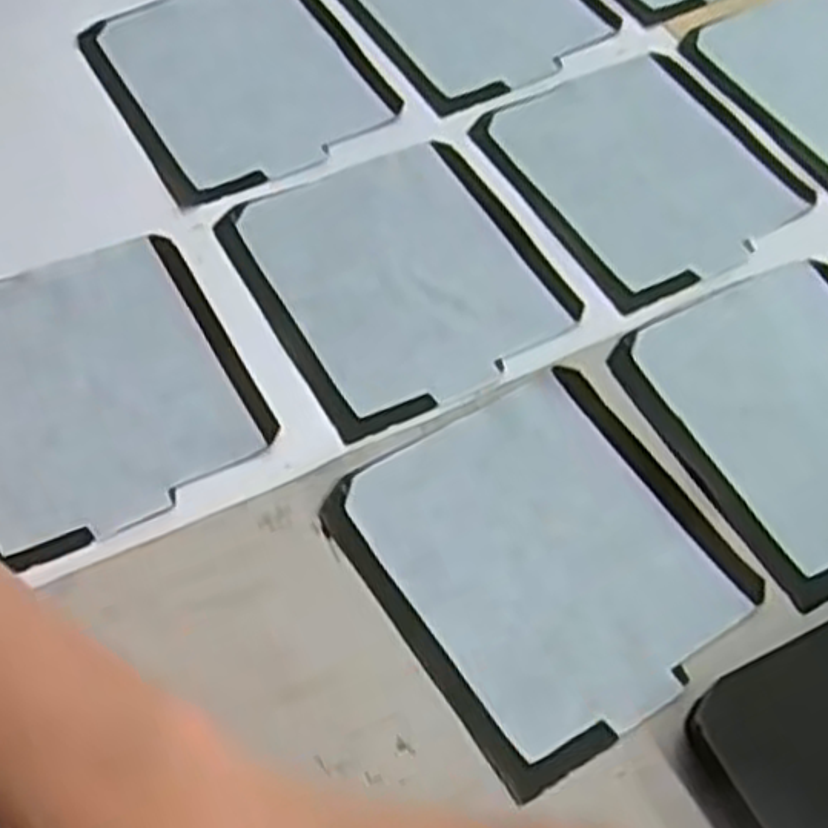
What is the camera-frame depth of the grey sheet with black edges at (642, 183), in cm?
50.0
